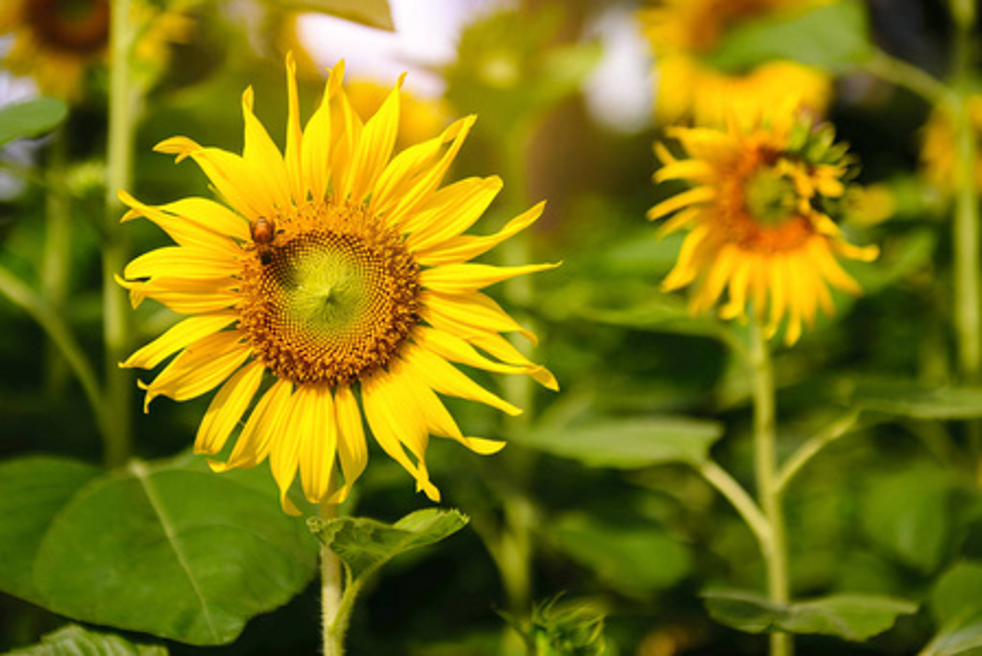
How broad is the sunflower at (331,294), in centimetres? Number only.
16.0
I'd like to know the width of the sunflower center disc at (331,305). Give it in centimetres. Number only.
6.7
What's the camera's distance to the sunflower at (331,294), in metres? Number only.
0.538
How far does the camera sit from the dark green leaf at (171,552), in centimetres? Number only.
56.6
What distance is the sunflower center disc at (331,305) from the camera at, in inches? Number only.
21.3
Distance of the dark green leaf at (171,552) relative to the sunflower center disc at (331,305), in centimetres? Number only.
11.9
